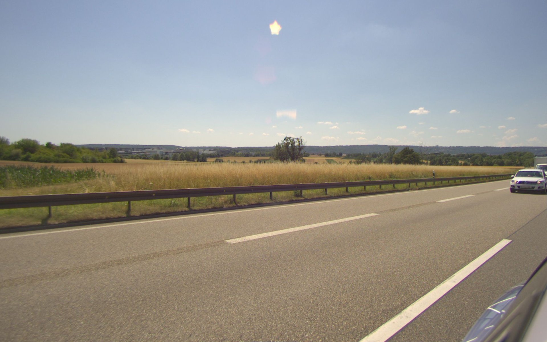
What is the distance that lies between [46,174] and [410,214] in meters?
22.4

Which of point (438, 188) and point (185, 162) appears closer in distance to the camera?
point (185, 162)

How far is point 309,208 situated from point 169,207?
199 inches

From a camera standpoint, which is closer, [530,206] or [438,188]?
[530,206]

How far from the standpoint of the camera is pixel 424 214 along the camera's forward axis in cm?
952

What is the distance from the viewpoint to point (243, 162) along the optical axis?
18.0 meters

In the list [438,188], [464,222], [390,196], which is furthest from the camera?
[438,188]

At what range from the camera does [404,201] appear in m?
13.5

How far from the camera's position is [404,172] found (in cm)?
2820

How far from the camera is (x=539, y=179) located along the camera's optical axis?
60.6 ft

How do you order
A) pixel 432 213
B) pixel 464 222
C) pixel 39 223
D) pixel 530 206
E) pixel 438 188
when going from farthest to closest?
pixel 438 188 > pixel 530 206 > pixel 432 213 > pixel 464 222 > pixel 39 223

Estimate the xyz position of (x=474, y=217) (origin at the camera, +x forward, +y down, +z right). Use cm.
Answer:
(908, 152, 657)

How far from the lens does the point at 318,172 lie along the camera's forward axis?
1972cm

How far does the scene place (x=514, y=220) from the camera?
329 inches

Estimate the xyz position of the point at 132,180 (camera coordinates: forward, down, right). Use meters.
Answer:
(11.62, 0.51, -5.66)

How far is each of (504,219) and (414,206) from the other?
3210 mm

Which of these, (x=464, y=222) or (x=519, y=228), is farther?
(x=464, y=222)

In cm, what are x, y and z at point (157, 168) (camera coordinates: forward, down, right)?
(1337, 4, -528)

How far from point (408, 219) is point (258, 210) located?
489cm

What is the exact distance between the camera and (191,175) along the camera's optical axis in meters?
13.7

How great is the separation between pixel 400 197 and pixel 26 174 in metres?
20.8

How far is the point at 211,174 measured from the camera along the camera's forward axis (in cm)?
1517

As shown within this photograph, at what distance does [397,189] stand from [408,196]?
3.98 m
